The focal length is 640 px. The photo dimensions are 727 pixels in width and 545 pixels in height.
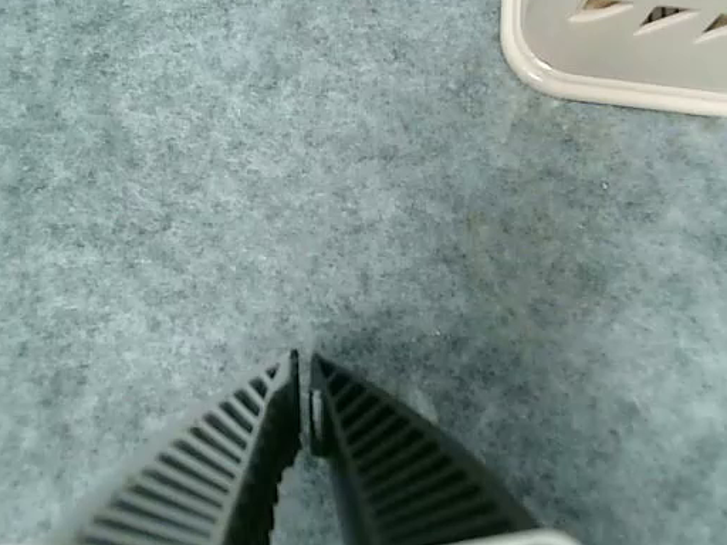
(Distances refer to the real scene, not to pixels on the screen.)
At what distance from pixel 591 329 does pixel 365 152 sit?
2.77 inches

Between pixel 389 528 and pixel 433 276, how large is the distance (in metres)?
0.078

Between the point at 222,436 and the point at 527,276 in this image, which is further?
the point at 527,276

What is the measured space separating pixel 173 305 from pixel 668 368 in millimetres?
119

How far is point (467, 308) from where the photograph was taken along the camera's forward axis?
6.25 inches

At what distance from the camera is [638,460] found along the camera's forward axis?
15.7 cm

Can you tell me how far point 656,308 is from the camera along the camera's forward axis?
6.45 inches

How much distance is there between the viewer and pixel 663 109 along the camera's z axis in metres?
0.173

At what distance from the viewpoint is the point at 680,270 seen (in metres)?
0.166

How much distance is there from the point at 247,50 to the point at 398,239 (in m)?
0.062

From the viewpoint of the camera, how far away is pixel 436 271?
0.524ft

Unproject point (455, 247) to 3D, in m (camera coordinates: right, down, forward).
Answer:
(0.023, -0.006, 0.161)

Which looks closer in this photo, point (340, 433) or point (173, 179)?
point (340, 433)

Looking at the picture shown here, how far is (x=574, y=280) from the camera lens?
0.163 metres

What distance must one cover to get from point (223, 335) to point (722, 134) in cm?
13.9

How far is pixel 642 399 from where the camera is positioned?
160mm

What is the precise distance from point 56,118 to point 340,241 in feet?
0.244

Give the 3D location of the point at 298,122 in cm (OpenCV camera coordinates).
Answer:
(-1.6, -3.8, 16.1)

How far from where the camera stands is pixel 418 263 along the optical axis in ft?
0.523

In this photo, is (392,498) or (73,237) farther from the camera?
(73,237)

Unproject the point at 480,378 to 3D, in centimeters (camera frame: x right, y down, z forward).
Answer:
(2.8, 2.5, 15.6)
